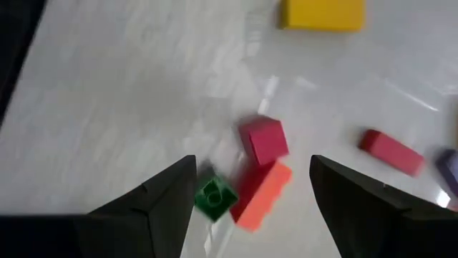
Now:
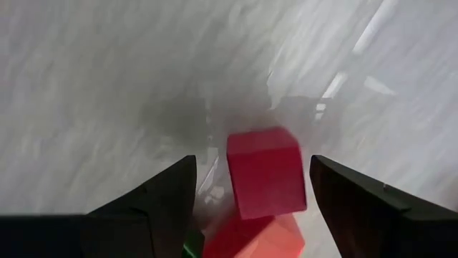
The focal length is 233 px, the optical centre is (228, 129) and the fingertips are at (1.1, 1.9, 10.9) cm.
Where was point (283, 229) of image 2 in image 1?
[280, 166]
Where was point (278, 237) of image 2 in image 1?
[278, 170]
